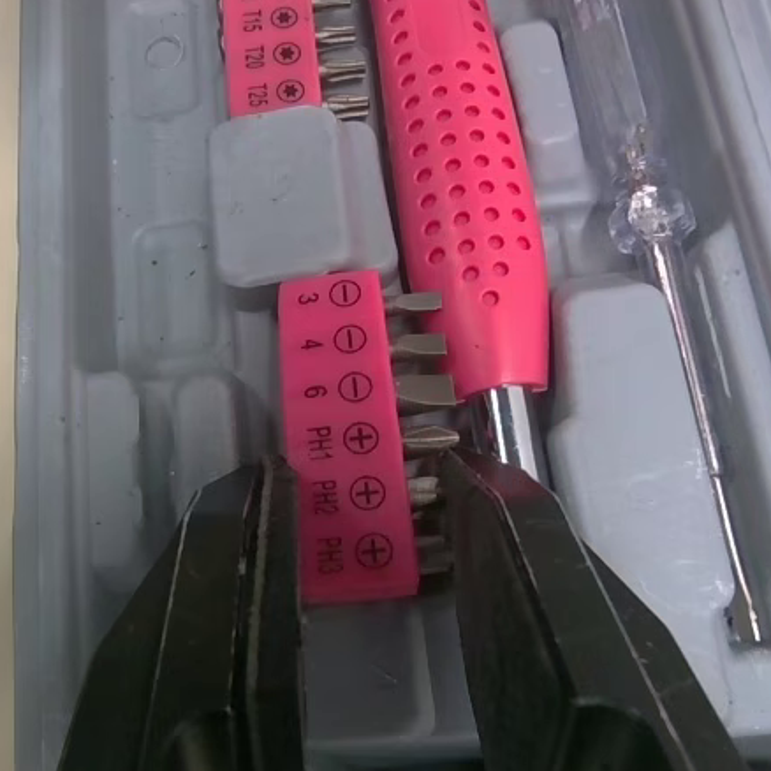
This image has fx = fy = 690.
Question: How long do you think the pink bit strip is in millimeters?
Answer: 49 mm

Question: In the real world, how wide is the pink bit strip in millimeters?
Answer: 16 mm

